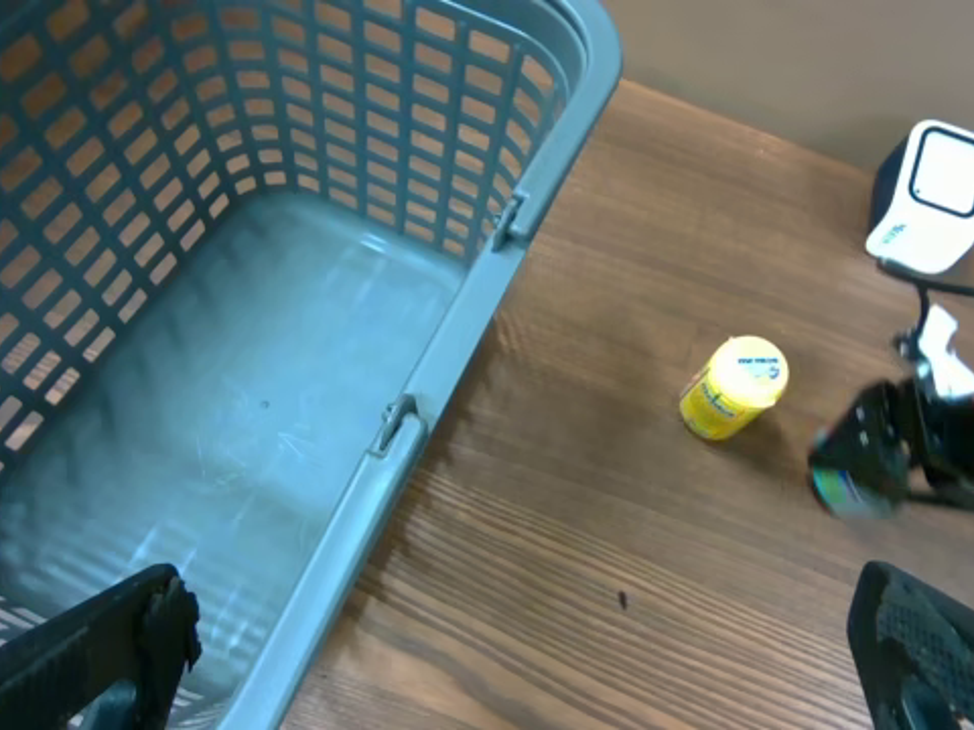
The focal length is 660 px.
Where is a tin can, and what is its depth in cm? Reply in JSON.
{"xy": [735, 386], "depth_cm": 48.1}
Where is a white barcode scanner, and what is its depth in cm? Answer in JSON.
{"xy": [934, 179], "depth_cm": 63.3}
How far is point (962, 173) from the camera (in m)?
0.636
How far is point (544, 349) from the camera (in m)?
0.572
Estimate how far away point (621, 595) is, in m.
0.490
